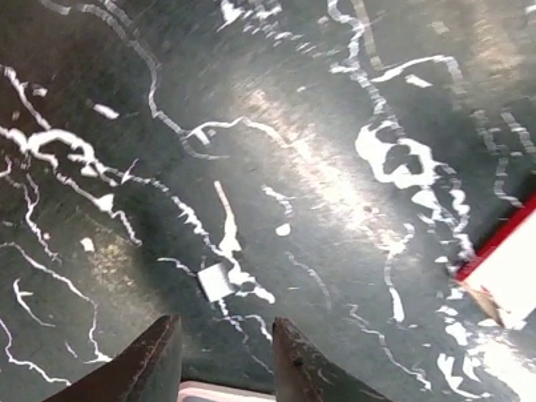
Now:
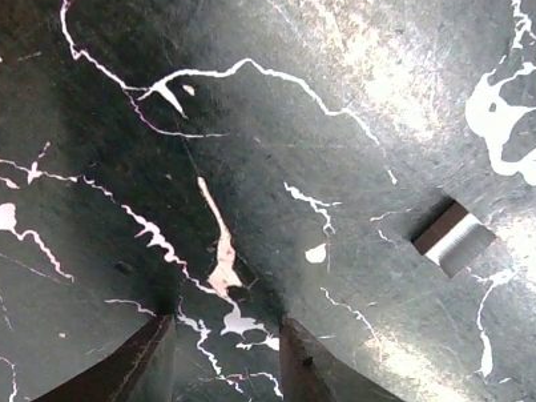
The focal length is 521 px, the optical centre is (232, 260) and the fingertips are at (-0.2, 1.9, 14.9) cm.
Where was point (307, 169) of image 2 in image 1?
[275, 177]
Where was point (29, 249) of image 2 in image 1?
[117, 223]
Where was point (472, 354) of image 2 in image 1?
[387, 304]
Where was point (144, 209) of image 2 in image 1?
[185, 199]
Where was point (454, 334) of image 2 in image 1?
[372, 289]
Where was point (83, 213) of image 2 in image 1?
[151, 201]
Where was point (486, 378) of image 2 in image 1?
[400, 324]
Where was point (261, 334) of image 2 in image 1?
[252, 285]
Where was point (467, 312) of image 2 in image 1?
[378, 272]
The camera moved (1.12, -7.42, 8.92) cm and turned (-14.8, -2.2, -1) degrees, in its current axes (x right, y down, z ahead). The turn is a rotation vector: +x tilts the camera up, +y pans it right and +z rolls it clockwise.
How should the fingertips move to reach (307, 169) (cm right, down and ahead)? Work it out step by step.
Same point in image 1: (275, 177)
Lens distortion: small
Without the rotation = (275, 177) rotated by (14.8, 2.2, 1) degrees = (302, 30)
Parallax in y = 30 - 169 = -139 px
Pixels from centre = 30 - 260 = -230 px
Depth = (focal length × move down - pixels from centre × move ahead) / parallax = (521 × (-7.42) - (-230) × 8.92) / (-139) = (-3865.82 - (-2051.6)) / (-139) = -1814.22 / (-139) = 13.1 cm
Right of the camera = (x - centre x) × depth / focal length = (307 - 232) × 13.1 / 521 = 1.9 cm
Down from the camera = (y - centre y) × depth / focal length = (169 - 260) × 13.1 / 521 = -2.3 cm
From the fingertips = (right, down, depth) - fingertips = (1.9, -2.3, 13.1) - (-0.2, 1.9, 14.9) = (2.1, -4.2, -1.8) cm
Between the fingers? no
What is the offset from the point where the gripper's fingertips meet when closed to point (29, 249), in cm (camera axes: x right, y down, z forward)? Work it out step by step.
Same point in image 1: (117, 223)
Lens distortion: small
Without the rotation = (117, 223) rotated by (14.8, 2.2, 1) degrees = (134, 81)
Parallax in y = 81 - 249 = -168 px
Pixels from centre = 81 - 260 = -179 px
Depth = (focal length × move down - pixels from centre × move ahead) / parallax = (521 × (-7.42) - (-179) × 8.92) / (-168) = (-3865.82 - (-1596.68)) / (-168) = -2269.14 / (-168) = 13.5 cm
Right of the camera = (x - centre x) × depth / focal length = (29 - 232) × 13.5 / 521 = -5.3 cm
Down from the camera = (y - centre y) × depth / focal length = (249 - 260) × 13.5 / 521 = -0.3 cm
From the fingertips = (right, down, depth) - fingertips = (-5.3, -0.3, 13.5) - (-0.2, 1.9, 14.9) = (-5.1, -2.2, -1.4) cm
Between the fingers? no
